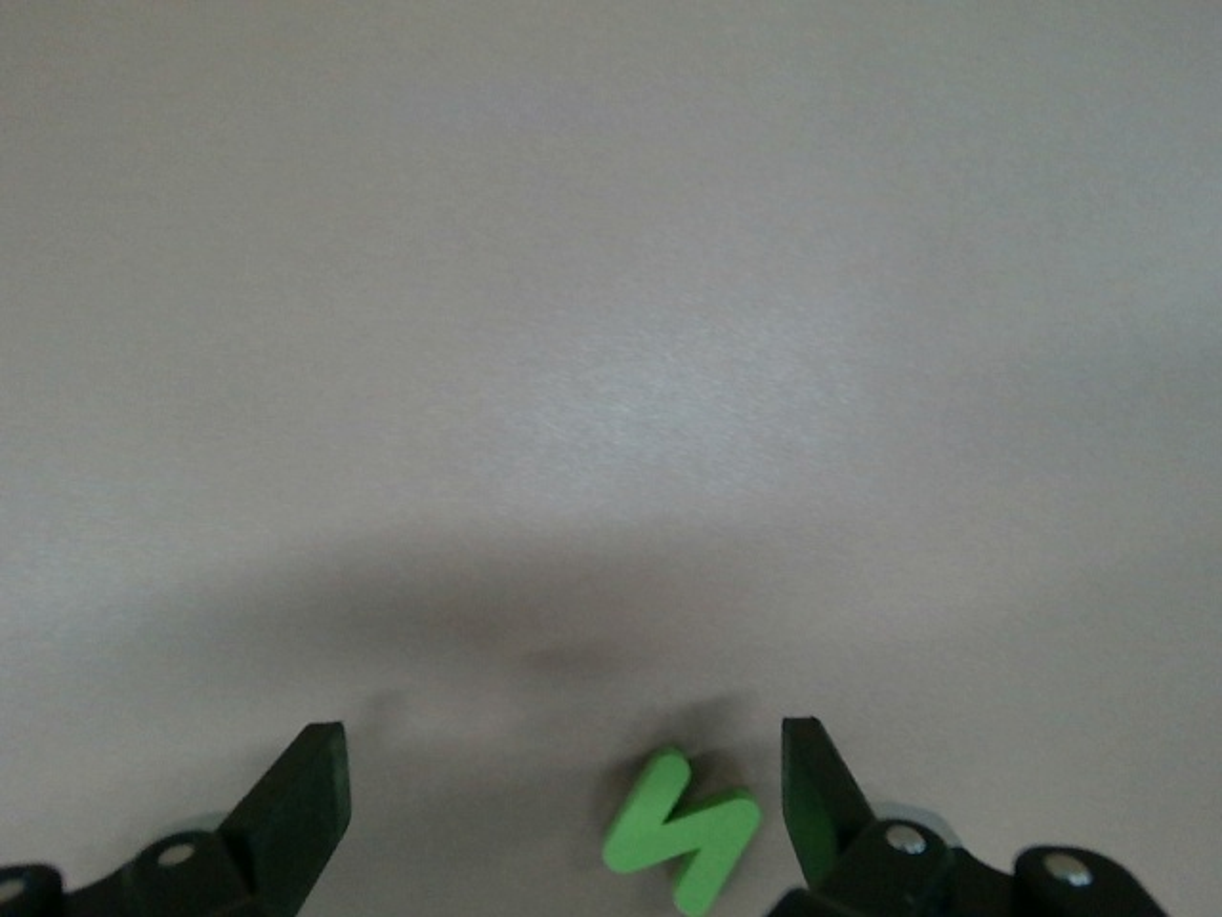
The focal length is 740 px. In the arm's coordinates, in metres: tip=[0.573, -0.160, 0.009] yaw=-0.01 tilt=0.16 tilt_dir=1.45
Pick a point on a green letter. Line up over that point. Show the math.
Green letter: pixel (682, 833)
Where the gripper would land: (569, 714)
Gap right in the picture ≈ 0.026 m
Gap up in the picture ≈ -0.027 m
Picture right, in the arm's axes = (cos(yaw), sin(yaw)) = (cos(-0.01), sin(-0.01)) = (1.000, -0.010)
Picture up, in the arm's axes = (-sin(yaw), cos(yaw)) = (0.010, 1.000)
Move = gap right × picture right + gap up × picture up = 0.026 × (1.000, -0.010) + (-0.027) × (0.010, 1.000) = (0.026, -0.027) m
Goal = tip + move = (0.573, -0.160) + (0.026, -0.027) = (0.599, -0.187) m
Length of the move = √(0.026² + (-0.027)²) = 0.037 m
Already lined up (within 0.02 m)? 0.037 ≥ 0.02, so no
